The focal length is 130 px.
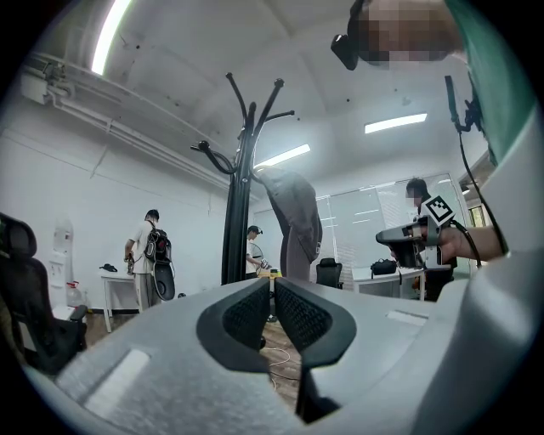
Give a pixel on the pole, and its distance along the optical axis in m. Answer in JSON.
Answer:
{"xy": [237, 195], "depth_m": 0.304}

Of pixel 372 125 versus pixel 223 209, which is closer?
pixel 372 125

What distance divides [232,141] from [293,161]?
67.05 inches

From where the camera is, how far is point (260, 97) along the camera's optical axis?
6.293ft

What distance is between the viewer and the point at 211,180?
2.77 m

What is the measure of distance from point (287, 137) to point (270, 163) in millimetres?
971

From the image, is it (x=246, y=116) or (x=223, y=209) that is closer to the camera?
(x=246, y=116)

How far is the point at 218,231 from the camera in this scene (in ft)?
10.44

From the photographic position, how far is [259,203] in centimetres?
412.3

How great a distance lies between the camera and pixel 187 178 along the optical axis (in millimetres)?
2602

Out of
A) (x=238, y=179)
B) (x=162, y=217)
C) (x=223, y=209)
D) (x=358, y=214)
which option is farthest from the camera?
(x=223, y=209)

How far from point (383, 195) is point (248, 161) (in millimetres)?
3256

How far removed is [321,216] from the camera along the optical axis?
3021 mm

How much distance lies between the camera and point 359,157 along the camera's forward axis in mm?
2754

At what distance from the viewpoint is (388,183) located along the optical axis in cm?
229.2

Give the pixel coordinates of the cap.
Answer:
(253, 229)

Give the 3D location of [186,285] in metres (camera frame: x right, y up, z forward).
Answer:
(-1.822, -1.493, 2.245)

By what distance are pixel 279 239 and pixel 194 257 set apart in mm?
2170

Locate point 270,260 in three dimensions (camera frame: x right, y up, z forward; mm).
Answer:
(-34, -1253, 3440)
